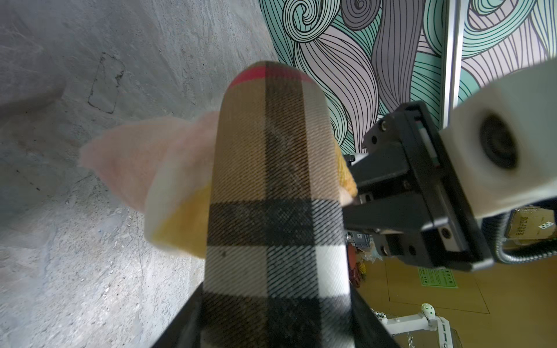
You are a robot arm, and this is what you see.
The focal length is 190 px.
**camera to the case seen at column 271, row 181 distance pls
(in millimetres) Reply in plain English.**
The camera is 82 millimetres from the case seen at column 271, row 181.

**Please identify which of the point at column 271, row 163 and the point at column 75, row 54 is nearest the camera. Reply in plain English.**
That's the point at column 271, row 163.

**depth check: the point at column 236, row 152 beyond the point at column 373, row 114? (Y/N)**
N.

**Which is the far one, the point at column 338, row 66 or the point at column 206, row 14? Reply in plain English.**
Looks like the point at column 338, row 66.

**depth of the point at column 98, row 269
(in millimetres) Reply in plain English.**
It's about 157 millimetres away.

